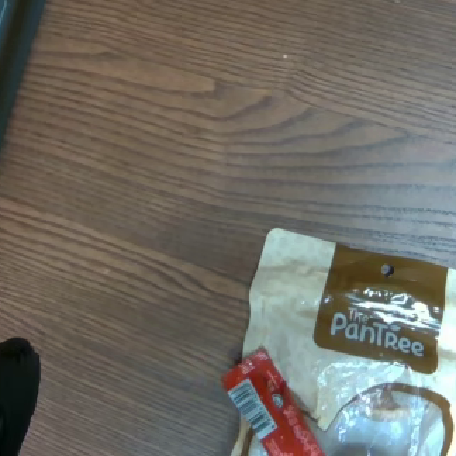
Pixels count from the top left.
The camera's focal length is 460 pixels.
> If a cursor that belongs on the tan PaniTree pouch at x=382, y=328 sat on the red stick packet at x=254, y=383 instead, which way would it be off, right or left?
Left.
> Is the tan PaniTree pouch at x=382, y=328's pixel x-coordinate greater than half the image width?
Yes.
